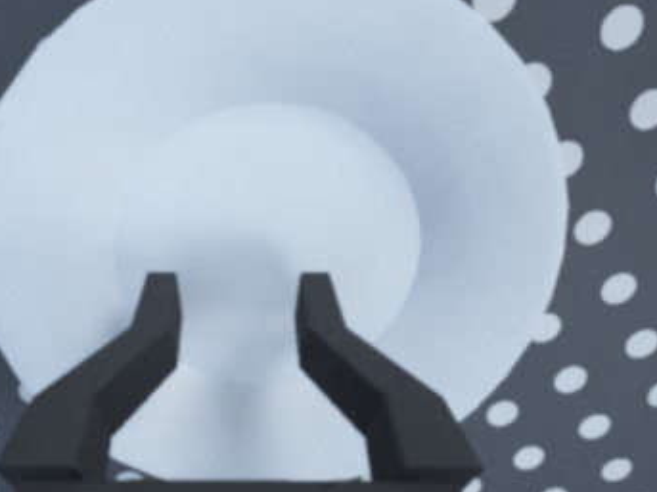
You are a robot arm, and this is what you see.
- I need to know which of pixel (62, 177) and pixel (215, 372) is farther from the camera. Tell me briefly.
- pixel (215, 372)
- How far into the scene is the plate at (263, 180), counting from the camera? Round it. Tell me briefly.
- 13 cm, roughly.
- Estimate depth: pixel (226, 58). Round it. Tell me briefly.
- I'd estimate 11 cm.
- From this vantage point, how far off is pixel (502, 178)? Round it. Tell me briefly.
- 13 cm or so.
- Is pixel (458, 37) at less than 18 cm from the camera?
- Yes
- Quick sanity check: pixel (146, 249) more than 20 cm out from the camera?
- No
